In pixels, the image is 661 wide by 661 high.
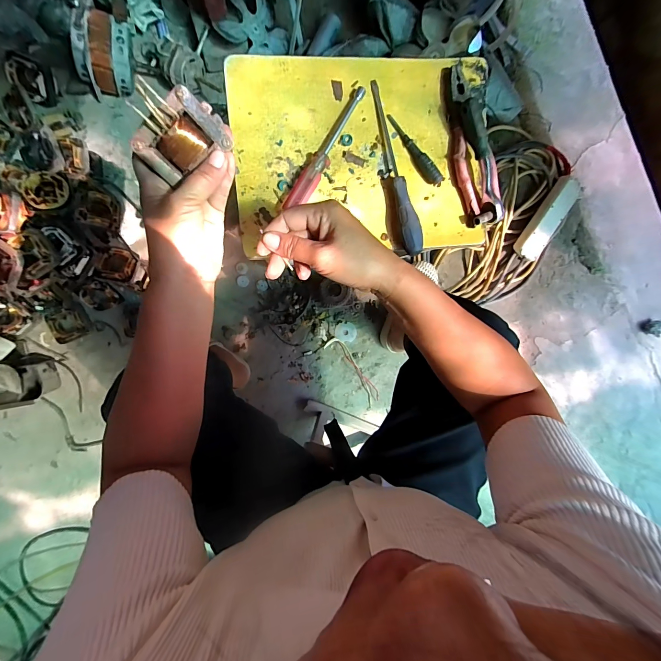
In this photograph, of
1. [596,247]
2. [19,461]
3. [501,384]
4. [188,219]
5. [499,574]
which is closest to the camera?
[499,574]

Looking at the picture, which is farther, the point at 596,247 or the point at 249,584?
the point at 596,247

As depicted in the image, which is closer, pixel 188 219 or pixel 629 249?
pixel 188 219

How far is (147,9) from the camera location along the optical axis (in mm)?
684

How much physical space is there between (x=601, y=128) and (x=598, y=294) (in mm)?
477

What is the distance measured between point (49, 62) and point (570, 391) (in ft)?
5.125

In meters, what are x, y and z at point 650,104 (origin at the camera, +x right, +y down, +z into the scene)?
(0.690, -0.488, 0.690)

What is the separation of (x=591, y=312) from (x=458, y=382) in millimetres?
878

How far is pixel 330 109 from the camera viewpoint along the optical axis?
39.9 centimetres

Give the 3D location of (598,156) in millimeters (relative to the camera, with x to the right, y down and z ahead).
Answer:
(768, -499, 915)

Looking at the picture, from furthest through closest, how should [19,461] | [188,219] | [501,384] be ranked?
[19,461] > [501,384] > [188,219]

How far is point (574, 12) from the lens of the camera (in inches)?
34.10

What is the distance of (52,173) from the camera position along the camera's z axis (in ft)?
2.186

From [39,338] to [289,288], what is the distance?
62.4 centimetres

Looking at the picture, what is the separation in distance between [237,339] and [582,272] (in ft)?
3.314

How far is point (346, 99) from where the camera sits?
39.9 cm

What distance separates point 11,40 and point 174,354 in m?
0.901

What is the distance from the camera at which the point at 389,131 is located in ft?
1.345

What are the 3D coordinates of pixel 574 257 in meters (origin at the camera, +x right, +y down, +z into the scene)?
(0.714, -0.212, 0.935)

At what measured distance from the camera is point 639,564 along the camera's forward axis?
1.150 m

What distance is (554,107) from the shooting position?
0.927m

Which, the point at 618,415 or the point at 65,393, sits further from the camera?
the point at 618,415

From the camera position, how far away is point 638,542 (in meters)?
1.085
